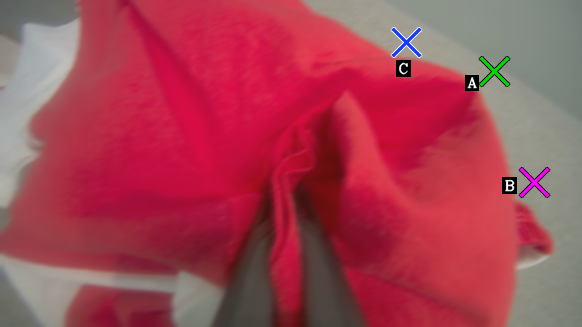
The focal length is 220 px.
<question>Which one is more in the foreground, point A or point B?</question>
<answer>point B</answer>
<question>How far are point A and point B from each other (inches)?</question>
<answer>around 4.8 inches</answer>
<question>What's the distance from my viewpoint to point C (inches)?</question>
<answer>around 7.6 inches</answer>
